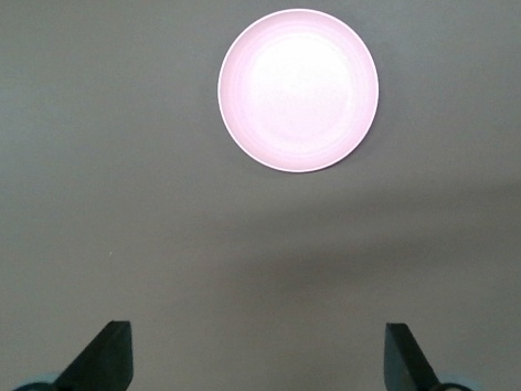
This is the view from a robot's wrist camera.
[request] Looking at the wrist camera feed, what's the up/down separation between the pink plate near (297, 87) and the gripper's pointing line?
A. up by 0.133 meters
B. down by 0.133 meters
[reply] A.
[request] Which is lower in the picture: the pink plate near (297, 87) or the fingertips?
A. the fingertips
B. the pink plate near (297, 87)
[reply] A.
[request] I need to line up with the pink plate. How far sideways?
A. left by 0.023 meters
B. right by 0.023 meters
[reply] B.
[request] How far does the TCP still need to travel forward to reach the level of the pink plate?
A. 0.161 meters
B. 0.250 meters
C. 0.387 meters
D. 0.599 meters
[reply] C.
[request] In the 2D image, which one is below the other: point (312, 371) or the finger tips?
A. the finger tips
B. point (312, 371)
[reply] B.
